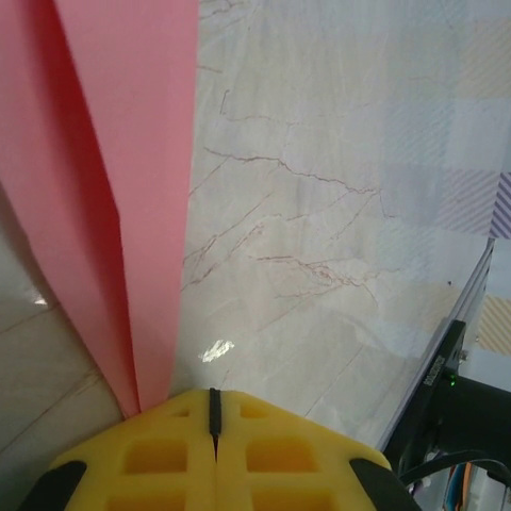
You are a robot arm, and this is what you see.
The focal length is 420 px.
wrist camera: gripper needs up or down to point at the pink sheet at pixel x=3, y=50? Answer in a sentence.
It has to go up to point at the pink sheet at pixel x=3, y=50.

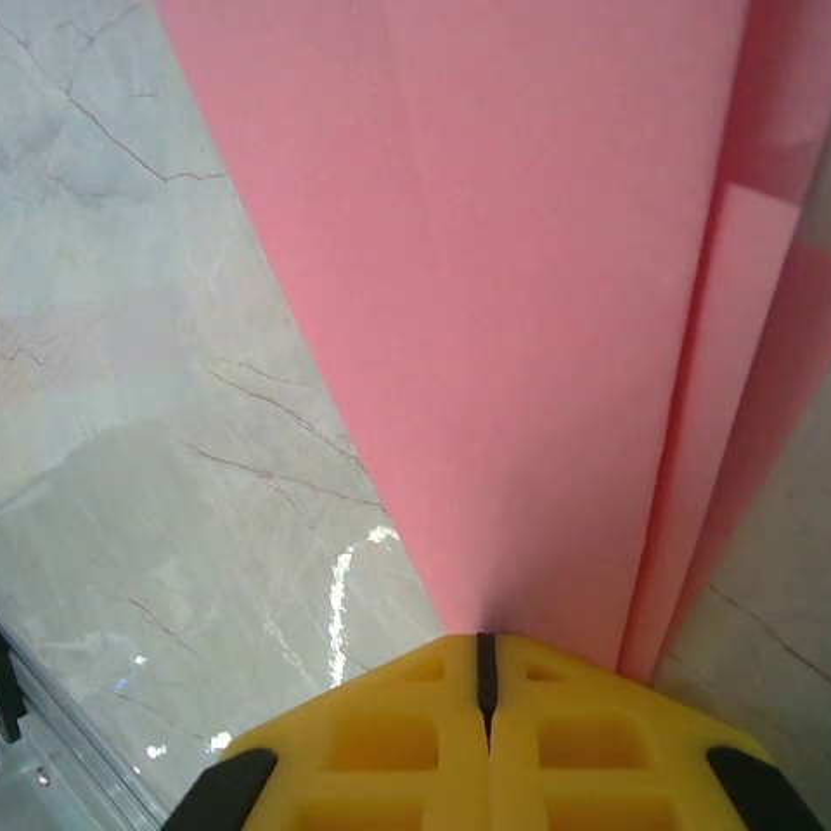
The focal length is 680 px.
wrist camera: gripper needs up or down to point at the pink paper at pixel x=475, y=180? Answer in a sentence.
It has to go up to point at the pink paper at pixel x=475, y=180.

